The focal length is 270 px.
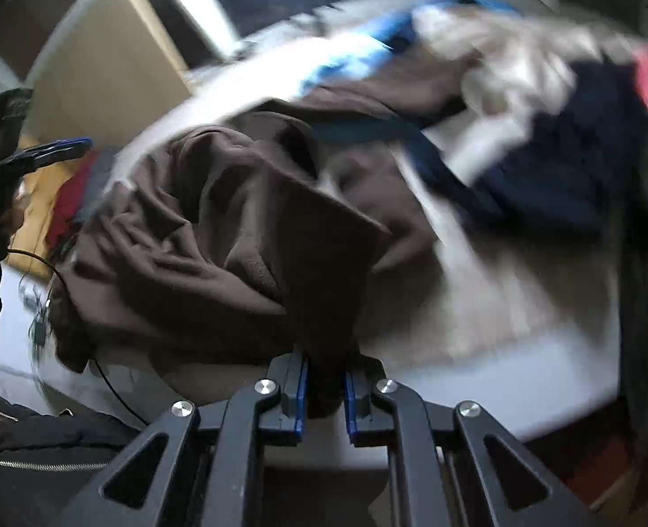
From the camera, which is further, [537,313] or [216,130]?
[216,130]

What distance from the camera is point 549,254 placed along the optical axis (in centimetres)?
16.8

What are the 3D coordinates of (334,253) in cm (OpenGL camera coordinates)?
(0.3, 0.3, -8.1)

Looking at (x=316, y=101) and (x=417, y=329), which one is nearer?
(x=417, y=329)

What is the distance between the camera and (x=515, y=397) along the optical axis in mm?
145

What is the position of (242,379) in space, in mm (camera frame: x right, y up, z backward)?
(-58, -82, -175)

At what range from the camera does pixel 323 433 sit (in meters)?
0.176

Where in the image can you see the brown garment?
[235, 232]

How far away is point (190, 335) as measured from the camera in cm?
17.9

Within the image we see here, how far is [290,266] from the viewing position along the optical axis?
84 millimetres

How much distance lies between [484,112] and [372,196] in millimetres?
148

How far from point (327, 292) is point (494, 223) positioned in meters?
0.184

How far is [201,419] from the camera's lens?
0.213ft

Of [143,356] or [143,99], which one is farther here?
[143,99]

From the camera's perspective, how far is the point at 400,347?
0.192m

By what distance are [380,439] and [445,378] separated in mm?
133

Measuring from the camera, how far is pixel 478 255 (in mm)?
194

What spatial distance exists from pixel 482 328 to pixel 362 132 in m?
0.212
